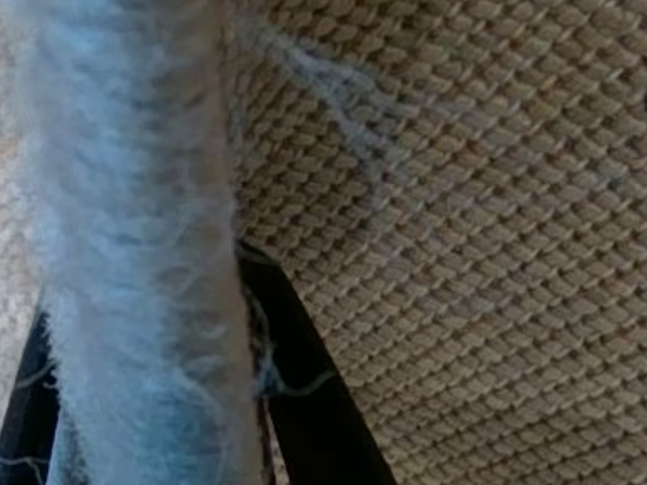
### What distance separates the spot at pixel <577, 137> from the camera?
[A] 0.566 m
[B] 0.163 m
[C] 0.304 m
B

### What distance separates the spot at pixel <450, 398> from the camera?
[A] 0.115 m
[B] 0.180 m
B

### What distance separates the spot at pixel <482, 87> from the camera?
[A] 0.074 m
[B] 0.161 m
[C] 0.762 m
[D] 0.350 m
B

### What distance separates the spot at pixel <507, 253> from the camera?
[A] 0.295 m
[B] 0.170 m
B

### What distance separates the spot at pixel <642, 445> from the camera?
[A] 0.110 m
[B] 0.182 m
B

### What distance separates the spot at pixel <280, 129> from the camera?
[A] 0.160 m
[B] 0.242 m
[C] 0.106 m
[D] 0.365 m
A

